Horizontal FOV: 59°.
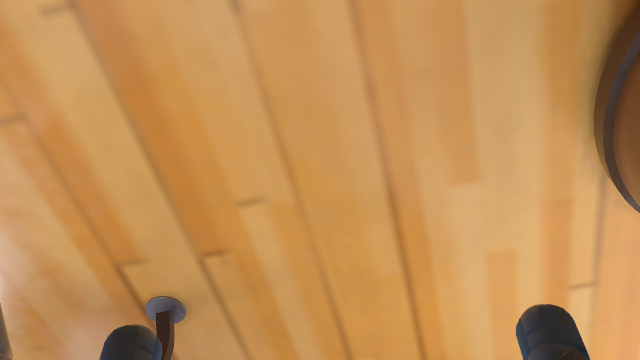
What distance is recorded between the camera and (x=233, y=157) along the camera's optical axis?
3.151 ft

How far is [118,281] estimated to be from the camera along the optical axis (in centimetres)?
113.1

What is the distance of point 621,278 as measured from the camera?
1.15 m

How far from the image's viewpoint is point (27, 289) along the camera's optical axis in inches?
44.89

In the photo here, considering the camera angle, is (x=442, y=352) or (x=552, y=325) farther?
(x=442, y=352)

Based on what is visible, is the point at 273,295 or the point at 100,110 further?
the point at 273,295

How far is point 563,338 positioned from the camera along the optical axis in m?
0.20

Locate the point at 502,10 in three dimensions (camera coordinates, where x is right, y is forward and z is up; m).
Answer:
(0.263, 0.818, 0.244)

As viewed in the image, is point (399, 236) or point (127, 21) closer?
point (127, 21)

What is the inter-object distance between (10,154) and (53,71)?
0.616 feet

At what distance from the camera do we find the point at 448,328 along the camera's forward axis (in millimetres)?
1233

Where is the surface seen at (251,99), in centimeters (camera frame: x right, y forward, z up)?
(-10.8, 89.6, 12.7)

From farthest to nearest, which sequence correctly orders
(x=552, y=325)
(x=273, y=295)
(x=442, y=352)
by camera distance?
(x=442, y=352), (x=273, y=295), (x=552, y=325)

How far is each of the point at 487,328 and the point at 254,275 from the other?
0.52 m

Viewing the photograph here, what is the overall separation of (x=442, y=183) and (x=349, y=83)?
0.850 feet

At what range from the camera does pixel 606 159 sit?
0.91 m

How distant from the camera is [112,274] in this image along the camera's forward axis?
1.12 meters

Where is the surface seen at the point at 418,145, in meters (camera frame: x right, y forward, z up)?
(0.165, 0.952, 0.058)

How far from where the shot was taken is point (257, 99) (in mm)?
896

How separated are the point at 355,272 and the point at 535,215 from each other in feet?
1.17

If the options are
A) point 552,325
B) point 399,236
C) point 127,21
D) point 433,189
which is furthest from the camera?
point 399,236

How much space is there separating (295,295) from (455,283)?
32.6 centimetres

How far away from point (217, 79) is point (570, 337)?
751mm
